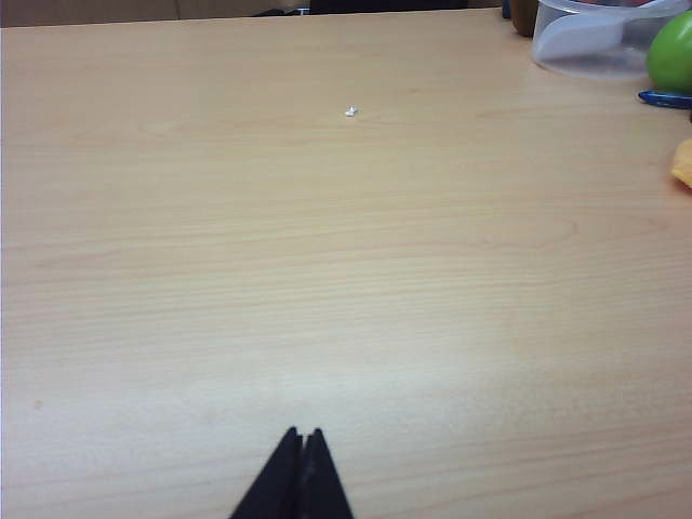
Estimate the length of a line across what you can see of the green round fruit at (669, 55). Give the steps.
Real size: about 6.9 cm
Opposite edges: (669, 23), (669, 91)
Size in pixels = 91 - 23 = 68 px
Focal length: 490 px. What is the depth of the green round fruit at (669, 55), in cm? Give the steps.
Distance from the camera = focal length * real size / size in pixels = 490 * 6.9 / 68 = 49.7 cm
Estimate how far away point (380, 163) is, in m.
0.424
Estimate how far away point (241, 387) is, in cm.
24.2
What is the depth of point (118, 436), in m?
0.222
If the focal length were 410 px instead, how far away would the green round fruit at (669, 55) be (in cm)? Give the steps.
Distance from the camera = focal length * real size / size in pixels = 410 * 6.9 / 68 = 41.6 cm
